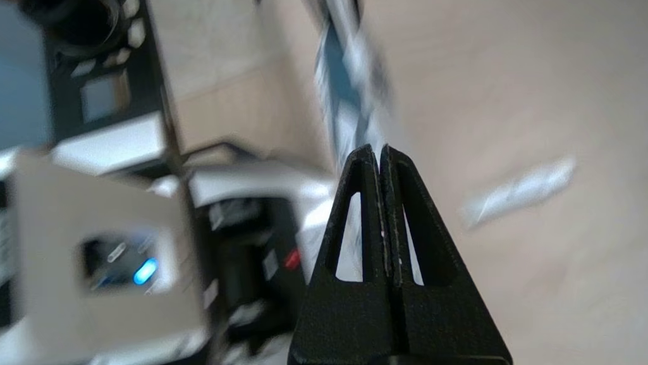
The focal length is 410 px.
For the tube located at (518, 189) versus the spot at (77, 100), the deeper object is the spot at (77, 100).
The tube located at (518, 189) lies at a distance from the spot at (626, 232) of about 0.069 m.
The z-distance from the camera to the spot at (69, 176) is 0.317 m.
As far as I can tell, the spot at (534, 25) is 0.295 m from the camera.
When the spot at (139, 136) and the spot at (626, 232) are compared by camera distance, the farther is the spot at (139, 136).
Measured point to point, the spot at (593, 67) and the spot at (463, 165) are 0.119 m apart.
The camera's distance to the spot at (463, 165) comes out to 0.278 m.
